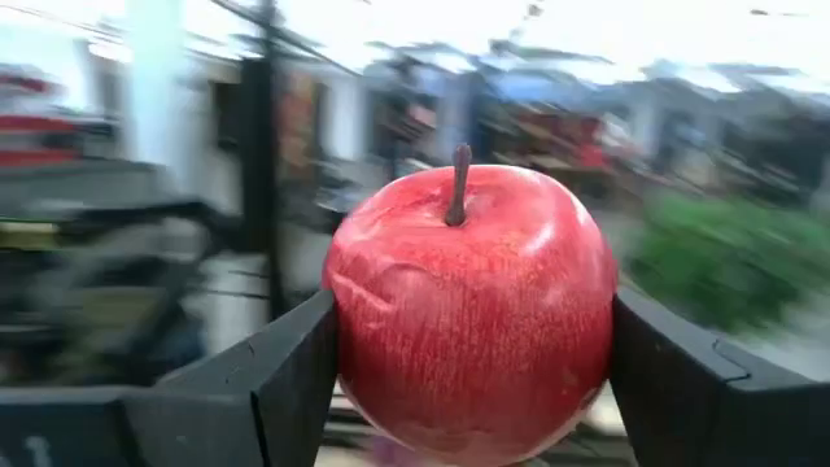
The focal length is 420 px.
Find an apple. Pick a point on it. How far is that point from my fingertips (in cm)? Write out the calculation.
Where the fingertips would meet: at (459, 307), depth ≈ 10.9 cm
Apple: at (470, 311), depth ≈ 8.5 cm
Forward = object depth - fingertip depth = 8.5 - 10.9 = -2.4 cm
Right of the fingertips ≈ 0.0 cm
Down from the fingertips ≈ -0.3 cm
Straight-line distance = sqrt(forward^2 + right^2 + down^2) = sqrt((-2.4)^2 + 0.0^2 + (-0.3)^2) = 2.4 cm
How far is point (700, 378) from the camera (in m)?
0.065
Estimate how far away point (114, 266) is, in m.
1.419
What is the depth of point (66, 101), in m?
3.256
